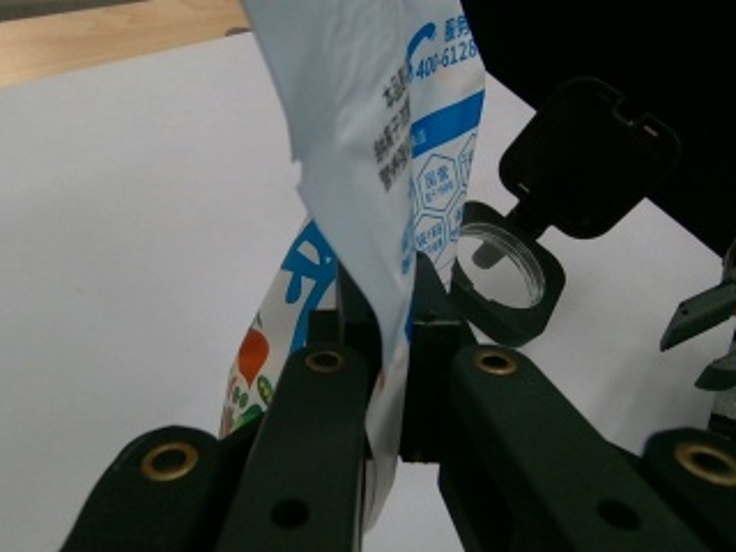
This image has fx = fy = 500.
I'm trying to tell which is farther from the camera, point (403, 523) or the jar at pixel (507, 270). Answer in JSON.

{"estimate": "jar at pixel (507, 270)"}

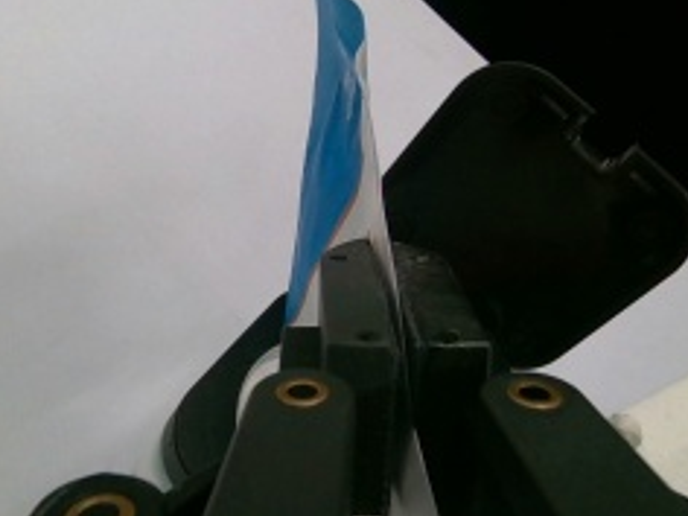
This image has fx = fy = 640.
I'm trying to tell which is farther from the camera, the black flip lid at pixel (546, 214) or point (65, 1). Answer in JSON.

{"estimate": "point (65, 1)"}

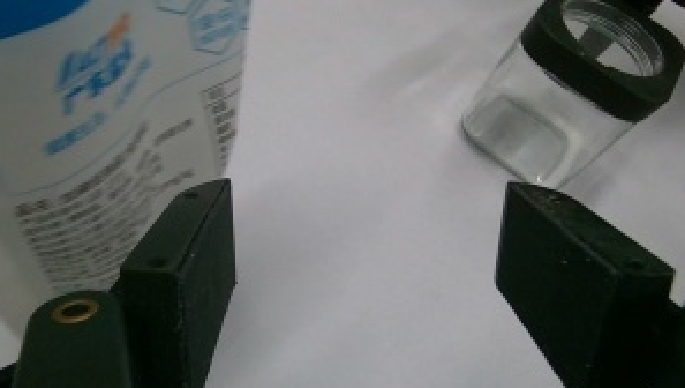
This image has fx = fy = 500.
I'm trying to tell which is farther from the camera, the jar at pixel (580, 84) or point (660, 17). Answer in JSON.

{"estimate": "point (660, 17)"}

